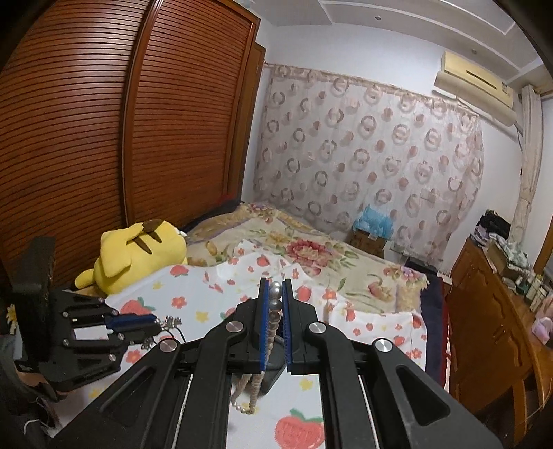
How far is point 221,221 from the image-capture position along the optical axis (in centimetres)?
123.8

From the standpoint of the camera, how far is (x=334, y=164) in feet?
6.325

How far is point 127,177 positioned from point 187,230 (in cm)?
44.8

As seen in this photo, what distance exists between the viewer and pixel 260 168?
91.59 inches

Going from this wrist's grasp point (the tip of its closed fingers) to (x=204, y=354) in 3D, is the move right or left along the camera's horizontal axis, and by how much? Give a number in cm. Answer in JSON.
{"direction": "left", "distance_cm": 2.5}

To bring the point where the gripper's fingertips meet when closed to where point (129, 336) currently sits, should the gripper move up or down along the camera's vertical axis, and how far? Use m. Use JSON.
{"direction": "down", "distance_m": 0.066}

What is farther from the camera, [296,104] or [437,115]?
[296,104]

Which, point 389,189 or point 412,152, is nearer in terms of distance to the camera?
point 412,152

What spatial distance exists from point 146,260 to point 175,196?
1.611 feet

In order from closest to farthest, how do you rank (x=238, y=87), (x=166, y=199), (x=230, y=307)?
1. (x=230, y=307)
2. (x=166, y=199)
3. (x=238, y=87)

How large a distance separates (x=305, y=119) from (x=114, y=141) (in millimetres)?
1746

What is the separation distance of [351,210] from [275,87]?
152.4 cm

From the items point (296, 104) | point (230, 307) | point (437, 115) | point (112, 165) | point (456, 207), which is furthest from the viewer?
point (296, 104)

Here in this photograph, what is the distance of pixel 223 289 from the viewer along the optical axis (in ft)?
2.628

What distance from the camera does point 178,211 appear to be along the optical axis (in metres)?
1.092

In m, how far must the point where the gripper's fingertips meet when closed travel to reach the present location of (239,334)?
0.057

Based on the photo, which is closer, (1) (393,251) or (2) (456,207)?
(2) (456,207)

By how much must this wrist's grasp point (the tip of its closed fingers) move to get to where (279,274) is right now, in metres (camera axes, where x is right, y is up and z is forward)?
(0.015, -0.134, 0.747)

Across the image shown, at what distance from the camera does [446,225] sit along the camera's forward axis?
1.515 meters

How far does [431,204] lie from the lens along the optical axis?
156.0cm

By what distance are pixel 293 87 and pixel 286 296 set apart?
2.292 m

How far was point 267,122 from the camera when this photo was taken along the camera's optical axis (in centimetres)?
208.0

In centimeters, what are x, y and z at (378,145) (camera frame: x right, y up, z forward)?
(94.3, 79.6, 167.0)

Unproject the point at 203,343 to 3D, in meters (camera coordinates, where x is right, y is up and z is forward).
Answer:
(-0.026, -0.040, 0.067)

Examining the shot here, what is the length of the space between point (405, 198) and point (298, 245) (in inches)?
48.01

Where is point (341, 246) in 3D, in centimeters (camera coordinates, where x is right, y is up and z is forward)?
(42.5, -8.7, 132.6)

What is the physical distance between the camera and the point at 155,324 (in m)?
0.185
